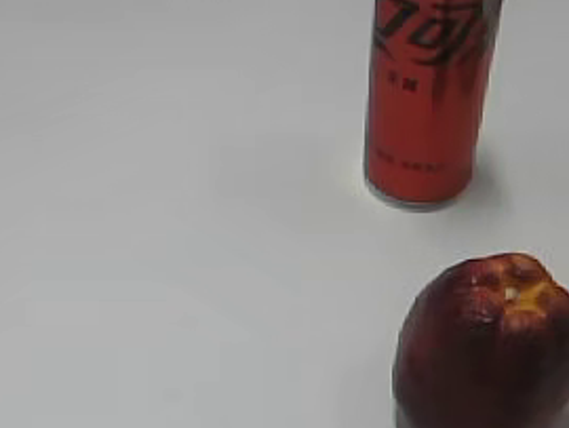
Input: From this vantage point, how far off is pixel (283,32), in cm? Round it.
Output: The range from the camera to pixel (283,32) is 60 centimetres.
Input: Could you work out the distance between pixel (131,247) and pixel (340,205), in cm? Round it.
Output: The estimated distance from pixel (340,205) to pixel (131,247) is 10 centimetres.
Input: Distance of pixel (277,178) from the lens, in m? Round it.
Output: Seen from the camera, pixel (277,178) lies at a depth of 0.51 metres.
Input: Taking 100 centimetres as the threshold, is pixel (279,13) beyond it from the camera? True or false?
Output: False
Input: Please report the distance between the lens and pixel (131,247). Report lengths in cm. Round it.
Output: The depth of pixel (131,247) is 47 centimetres.
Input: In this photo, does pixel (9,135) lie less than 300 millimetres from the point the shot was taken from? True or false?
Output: False
